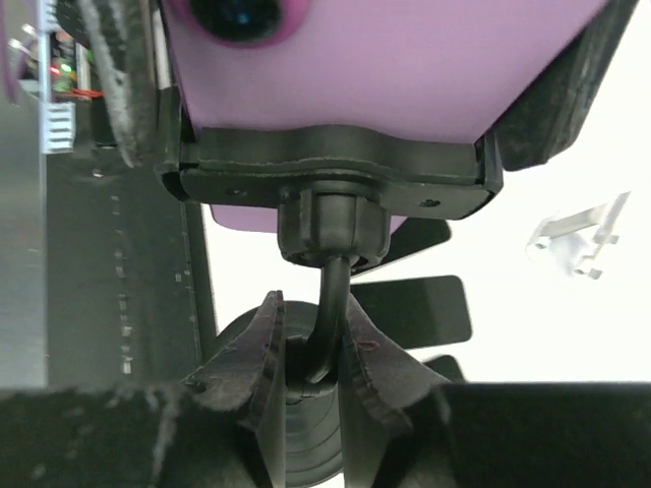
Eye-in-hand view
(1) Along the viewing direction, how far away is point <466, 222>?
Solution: I'd say 50.1 centimeters.
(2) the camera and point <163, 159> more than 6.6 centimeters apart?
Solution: yep
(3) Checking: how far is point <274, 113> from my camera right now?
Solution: Looks like 10.4 centimeters.
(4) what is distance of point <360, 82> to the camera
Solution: Close to 9.6 centimeters.
